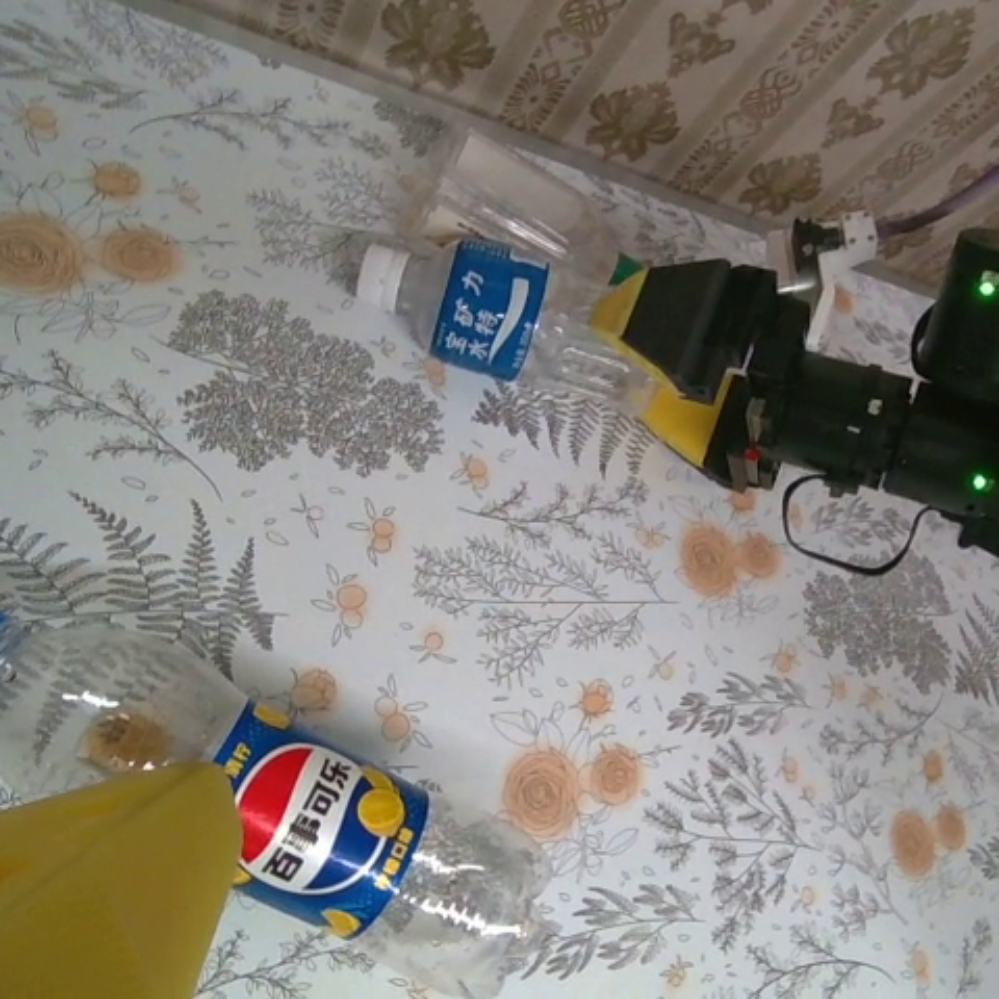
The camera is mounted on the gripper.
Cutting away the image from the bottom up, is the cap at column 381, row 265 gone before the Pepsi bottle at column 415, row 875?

No

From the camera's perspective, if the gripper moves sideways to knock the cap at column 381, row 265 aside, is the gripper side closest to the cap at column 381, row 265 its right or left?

Left

